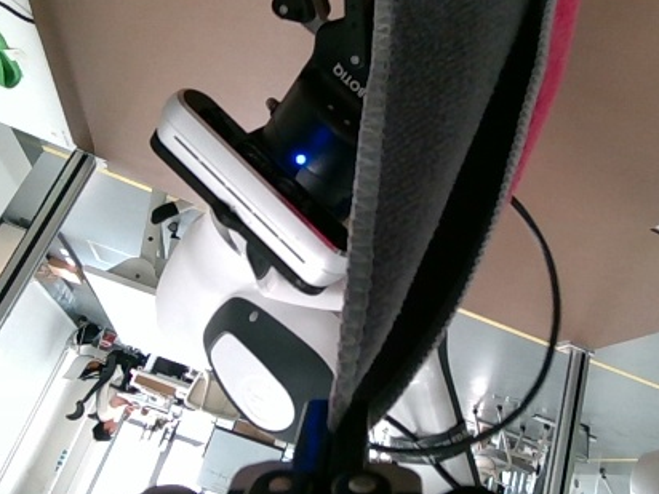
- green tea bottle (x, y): can't see any green tea bottle
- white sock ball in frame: no
